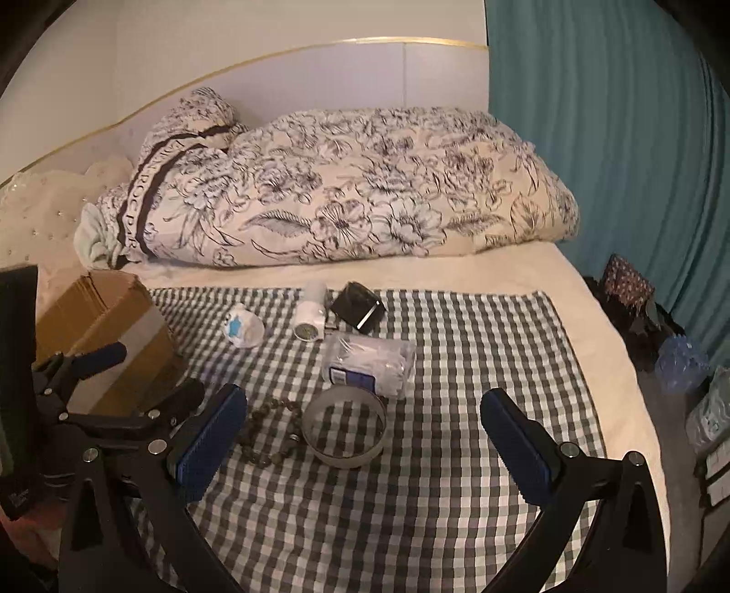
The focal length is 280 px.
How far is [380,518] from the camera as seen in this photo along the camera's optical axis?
19.3cm

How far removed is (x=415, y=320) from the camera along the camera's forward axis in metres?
0.37

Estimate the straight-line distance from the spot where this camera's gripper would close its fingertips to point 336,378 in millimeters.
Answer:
161

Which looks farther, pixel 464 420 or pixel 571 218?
pixel 571 218

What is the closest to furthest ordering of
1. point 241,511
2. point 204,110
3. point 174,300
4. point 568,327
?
point 241,511
point 568,327
point 174,300
point 204,110

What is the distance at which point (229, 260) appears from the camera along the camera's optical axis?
19.46 inches

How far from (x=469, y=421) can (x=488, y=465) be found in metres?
0.05

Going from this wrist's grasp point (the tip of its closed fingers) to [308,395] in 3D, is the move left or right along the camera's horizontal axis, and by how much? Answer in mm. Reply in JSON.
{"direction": "left", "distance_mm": 64}

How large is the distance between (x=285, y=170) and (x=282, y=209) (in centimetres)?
8.9

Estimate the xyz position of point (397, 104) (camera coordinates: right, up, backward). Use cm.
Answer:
(12.9, 79.8, -90.3)

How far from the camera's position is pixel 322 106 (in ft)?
3.08

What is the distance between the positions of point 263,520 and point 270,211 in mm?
462

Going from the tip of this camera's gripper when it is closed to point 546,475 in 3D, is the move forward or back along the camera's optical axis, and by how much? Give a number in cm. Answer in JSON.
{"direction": "back", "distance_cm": 7.1}

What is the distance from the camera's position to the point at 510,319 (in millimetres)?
357

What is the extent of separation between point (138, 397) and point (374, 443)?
0.28 m

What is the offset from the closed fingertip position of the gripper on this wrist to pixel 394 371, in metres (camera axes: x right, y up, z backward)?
(0.028, -0.027, -0.137)

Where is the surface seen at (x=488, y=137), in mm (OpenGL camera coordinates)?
(287, 392, -522)

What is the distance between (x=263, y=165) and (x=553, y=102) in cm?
119.3

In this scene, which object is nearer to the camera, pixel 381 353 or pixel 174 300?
pixel 381 353

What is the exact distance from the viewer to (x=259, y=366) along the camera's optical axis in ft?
1.11

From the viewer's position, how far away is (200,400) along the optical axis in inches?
5.84

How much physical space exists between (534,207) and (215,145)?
83.6cm

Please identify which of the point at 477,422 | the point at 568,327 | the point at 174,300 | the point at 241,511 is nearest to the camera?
the point at 241,511

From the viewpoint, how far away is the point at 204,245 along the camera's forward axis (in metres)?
0.48

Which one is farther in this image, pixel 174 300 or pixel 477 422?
pixel 174 300

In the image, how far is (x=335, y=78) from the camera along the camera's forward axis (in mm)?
853

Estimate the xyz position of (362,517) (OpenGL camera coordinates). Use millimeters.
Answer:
(-2, -183, -194)
